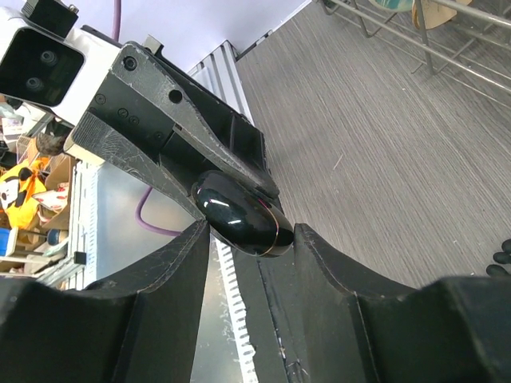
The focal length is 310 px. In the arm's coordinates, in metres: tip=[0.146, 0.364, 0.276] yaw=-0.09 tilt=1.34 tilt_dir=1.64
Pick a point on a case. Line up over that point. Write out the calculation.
Case: pixel (239, 215)
Going straight down, the gripper lands at: (250, 228)
Offset right in the picture ~ 0.005 m, ignoring height (the point only appears left of the landing spot because of the viewpoint)
Offset up in the picture ~ 0.000 m
Picture right, in the arm's axes = (cos(yaw), sin(yaw)) = (cos(-0.09), sin(-0.09)) = (0.996, -0.090)
Picture up, in the arm's axes = (-sin(yaw), cos(yaw)) = (0.090, 0.996)
Move = offset right * picture right + offset up * picture up = 0.005 * (0.996, -0.090) + 0.000 * (0.090, 0.996) = (0.005, 0.000) m
Goal = tip + move = (0.146, 0.364) + (0.005, 0.000) = (0.151, 0.364) m
Distance to move = sqrt(0.005**2 + 0.000**2) = 0.005 m
Lined up before moving (within 0.02 m)? 0.005 < 0.02, so yes
